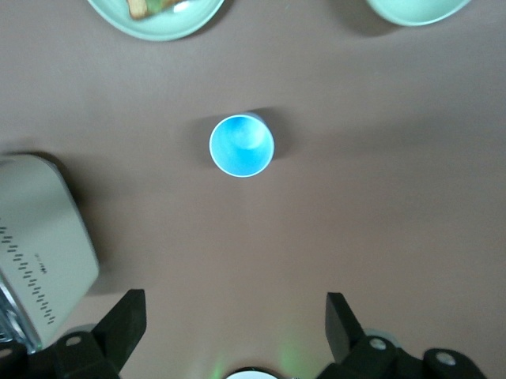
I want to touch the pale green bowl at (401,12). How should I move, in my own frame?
Right: 17.9 cm, up: 25.5 cm, forward: 21.1 cm.
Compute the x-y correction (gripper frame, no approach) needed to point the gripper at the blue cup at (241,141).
Left: 1.0 cm, up: 11.1 cm.
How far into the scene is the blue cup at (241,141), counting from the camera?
About 44.4 cm.
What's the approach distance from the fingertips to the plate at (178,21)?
About 23.8 cm.
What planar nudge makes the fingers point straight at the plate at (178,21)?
Left: 8.6 cm, up: 25.6 cm.
